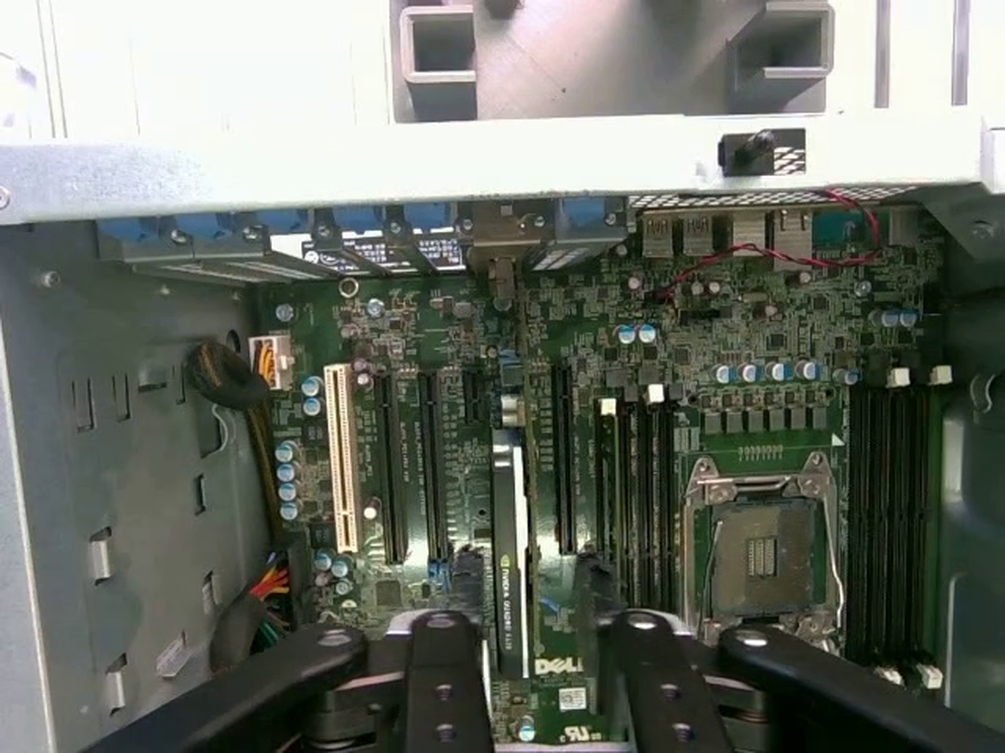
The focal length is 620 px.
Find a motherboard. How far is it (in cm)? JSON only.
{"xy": [665, 422], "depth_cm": 29.0}
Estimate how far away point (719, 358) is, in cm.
29.1
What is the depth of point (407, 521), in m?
0.293
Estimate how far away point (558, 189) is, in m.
0.134
